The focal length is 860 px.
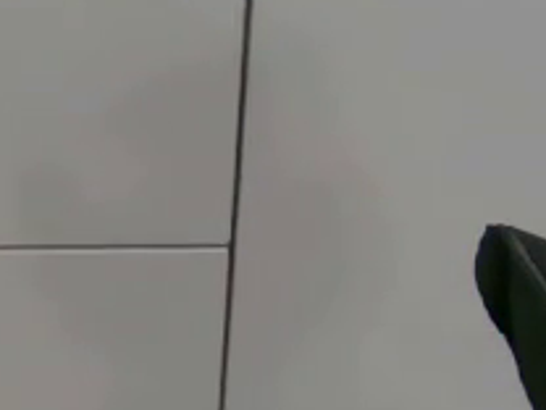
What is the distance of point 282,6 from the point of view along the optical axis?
11.89 inches

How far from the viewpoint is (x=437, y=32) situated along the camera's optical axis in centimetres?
31.9

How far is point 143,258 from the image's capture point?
351 mm

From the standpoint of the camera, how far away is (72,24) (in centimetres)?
28.9

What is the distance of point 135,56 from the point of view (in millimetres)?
302

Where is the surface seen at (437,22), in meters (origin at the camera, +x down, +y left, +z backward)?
(-0.062, -0.054, -0.316)

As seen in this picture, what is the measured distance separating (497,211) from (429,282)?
0.042 metres

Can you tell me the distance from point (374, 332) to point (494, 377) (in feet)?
0.229

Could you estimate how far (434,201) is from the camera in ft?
1.188

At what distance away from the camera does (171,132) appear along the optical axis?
32.2 cm

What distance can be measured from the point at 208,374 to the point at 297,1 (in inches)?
6.99

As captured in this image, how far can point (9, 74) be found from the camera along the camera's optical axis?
0.295m

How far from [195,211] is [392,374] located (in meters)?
0.136

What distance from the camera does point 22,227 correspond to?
33.1cm

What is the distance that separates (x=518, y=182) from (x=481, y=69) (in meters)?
0.056

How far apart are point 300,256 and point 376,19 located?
104 mm

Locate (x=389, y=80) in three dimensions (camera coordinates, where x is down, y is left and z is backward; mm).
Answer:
(-44, -40, -326)

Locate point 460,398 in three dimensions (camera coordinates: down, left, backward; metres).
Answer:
(0.094, -0.088, -0.433)

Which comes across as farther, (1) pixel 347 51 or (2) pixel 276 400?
(2) pixel 276 400
